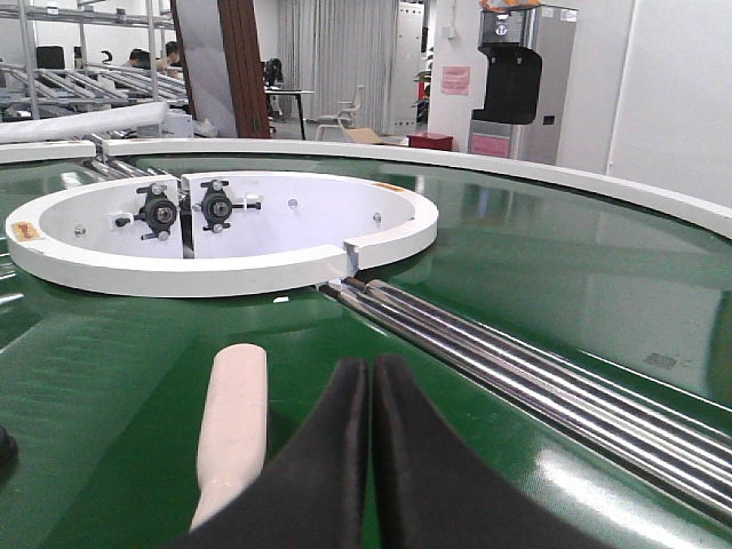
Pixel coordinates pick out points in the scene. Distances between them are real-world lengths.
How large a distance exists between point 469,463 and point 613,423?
41.5 centimetres

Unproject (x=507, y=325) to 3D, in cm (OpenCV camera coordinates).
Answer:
(15.0, 7.5, 61.0)

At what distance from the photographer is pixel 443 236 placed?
0.935 meters

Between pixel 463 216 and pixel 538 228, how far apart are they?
5.44 inches

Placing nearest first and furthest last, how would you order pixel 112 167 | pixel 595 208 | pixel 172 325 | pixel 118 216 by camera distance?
pixel 172 325
pixel 118 216
pixel 595 208
pixel 112 167

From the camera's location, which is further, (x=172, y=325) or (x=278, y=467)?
(x=172, y=325)

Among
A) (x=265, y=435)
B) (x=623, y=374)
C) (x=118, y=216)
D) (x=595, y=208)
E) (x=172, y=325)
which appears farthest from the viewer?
(x=595, y=208)

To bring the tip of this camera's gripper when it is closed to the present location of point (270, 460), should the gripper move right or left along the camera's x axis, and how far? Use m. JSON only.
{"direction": "left", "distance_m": 0.066}

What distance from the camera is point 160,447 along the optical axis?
394 mm

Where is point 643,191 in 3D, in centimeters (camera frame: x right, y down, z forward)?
(57.2, -13.3, 118.5)

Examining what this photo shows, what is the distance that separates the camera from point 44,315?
58.1 centimetres

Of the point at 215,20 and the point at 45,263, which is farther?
the point at 215,20

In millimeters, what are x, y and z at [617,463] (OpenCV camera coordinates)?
(173, 145, 396)

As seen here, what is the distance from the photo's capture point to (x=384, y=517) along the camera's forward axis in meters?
0.099

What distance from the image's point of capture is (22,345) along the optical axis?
0.519 meters

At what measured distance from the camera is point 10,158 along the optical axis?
1.336m

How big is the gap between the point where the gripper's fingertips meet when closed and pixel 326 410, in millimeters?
27

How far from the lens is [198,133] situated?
7.150ft

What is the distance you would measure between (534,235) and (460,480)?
3.016 feet

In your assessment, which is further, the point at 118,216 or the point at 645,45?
the point at 645,45

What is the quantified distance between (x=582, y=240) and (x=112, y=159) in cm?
115.6

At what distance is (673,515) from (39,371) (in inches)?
19.17

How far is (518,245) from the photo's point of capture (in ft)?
2.917

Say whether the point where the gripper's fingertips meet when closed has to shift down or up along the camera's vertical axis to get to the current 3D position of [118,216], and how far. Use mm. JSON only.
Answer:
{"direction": "up", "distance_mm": 98}

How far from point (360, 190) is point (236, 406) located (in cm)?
80.5

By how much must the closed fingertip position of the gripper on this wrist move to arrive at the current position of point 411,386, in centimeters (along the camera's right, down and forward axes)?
(0.8, -0.7, -2.0)

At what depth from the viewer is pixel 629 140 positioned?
341.8 centimetres
